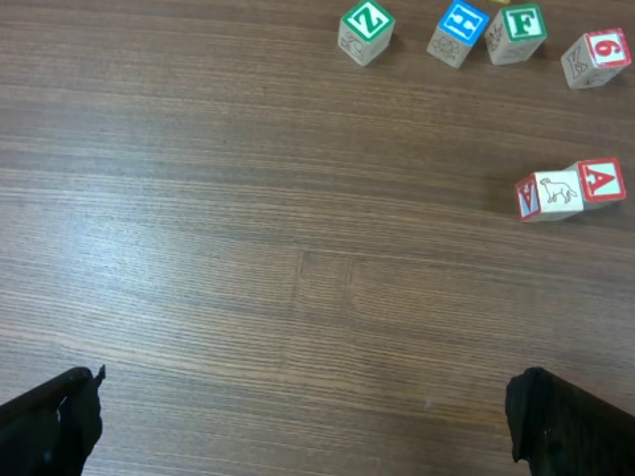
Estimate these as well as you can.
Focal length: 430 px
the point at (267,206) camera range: 13 inches
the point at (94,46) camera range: 14 inches
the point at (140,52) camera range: 14 inches
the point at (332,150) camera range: 13 inches
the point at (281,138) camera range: 13 inches
